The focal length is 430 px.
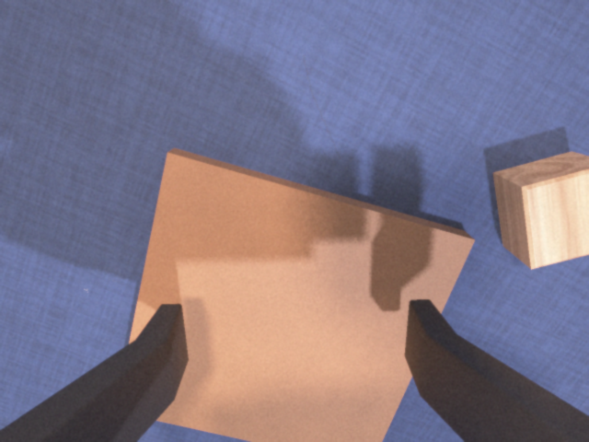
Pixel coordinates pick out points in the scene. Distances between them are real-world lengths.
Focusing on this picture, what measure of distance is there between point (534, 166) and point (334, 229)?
69 mm

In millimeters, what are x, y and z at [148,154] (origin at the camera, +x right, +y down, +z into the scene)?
(-49, -22, 145)

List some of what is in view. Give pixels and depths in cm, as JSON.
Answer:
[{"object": "tile", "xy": [288, 301], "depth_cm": 15.4}, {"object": "block", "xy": [545, 209], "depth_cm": 13.0}]

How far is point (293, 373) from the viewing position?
0.164 metres

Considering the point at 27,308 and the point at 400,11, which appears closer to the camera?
the point at 400,11

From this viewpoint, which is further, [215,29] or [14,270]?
[14,270]

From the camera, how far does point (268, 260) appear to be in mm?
149

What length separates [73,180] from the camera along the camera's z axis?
148 millimetres

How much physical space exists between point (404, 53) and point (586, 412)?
166 millimetres

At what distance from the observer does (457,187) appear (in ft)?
0.492

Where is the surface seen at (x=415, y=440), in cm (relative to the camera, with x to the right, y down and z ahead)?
(5.2, 9.4, 18.6)

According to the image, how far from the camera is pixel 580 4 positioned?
0.132 meters

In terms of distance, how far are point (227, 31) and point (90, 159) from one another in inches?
2.45

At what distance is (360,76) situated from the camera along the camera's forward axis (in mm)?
138

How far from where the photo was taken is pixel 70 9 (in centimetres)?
13.1

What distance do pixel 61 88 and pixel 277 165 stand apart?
0.239 ft

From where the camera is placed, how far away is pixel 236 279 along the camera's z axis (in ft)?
0.496
